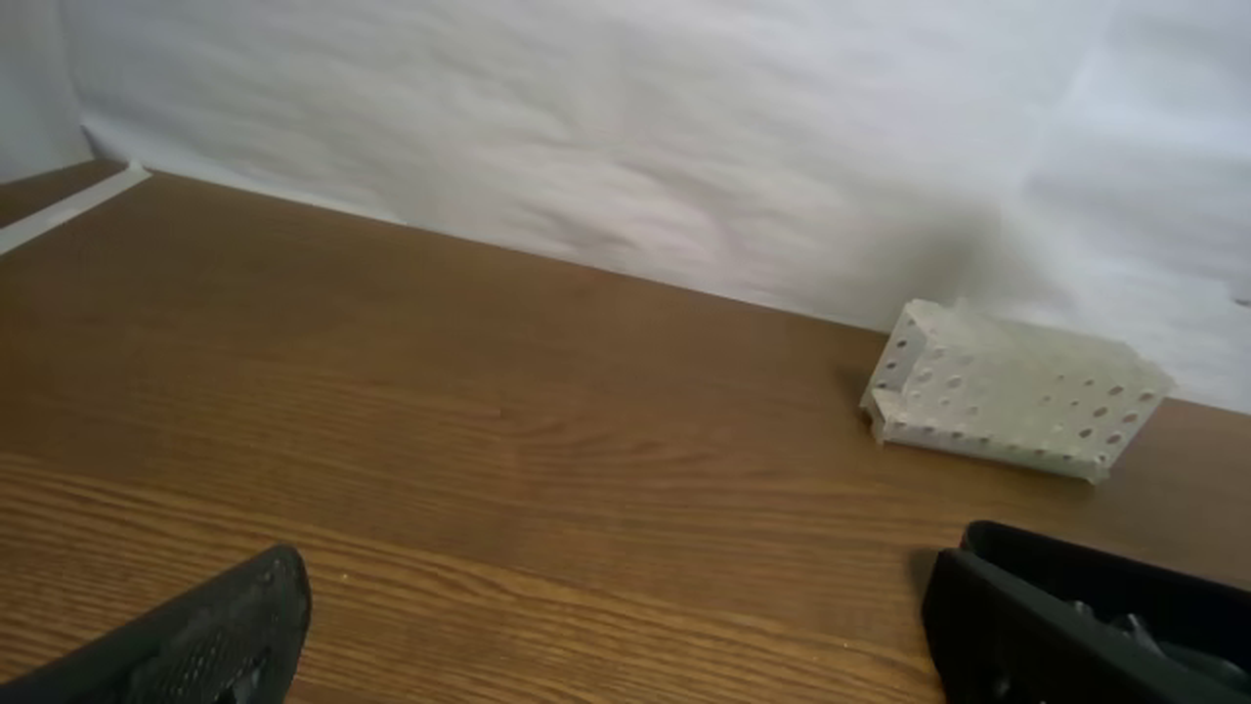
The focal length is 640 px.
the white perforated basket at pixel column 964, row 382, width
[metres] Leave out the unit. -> 0.102
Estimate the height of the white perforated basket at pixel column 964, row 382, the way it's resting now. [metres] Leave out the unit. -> 0.090
